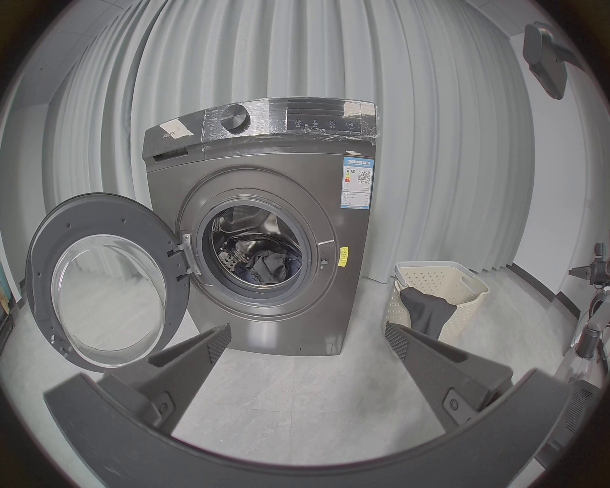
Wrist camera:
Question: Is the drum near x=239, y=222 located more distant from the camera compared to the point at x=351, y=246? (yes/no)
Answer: Yes

